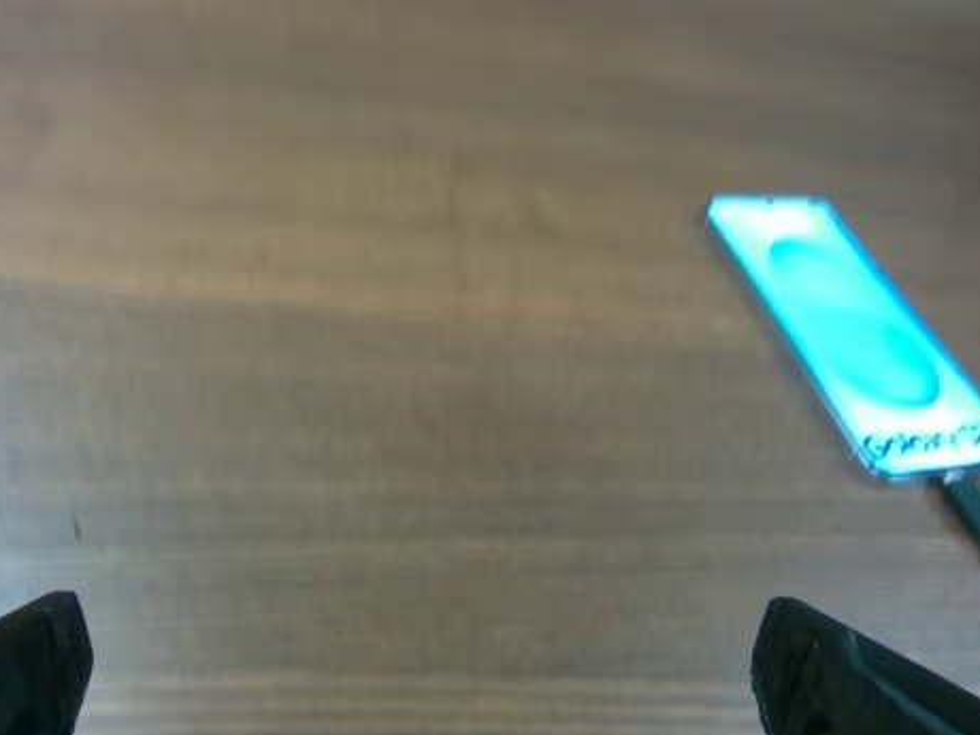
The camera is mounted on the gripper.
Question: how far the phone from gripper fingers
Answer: Approximately 23.7 centimeters.

